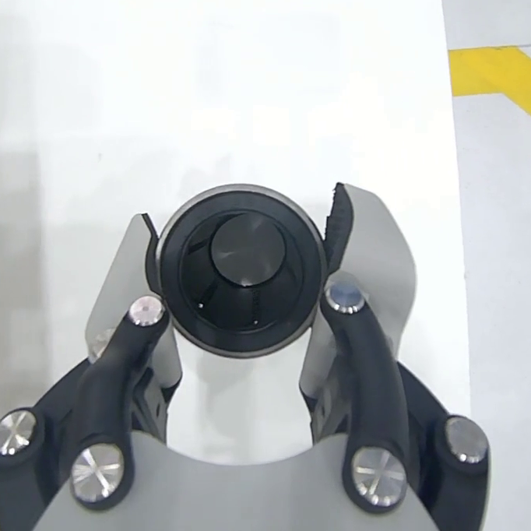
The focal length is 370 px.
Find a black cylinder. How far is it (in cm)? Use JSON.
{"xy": [239, 279], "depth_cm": 10.3}
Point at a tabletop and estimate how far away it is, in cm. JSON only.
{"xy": [157, 15], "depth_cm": 17.4}
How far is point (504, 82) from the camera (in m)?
0.739
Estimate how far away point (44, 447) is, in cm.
6.9
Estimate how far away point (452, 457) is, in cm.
6.6
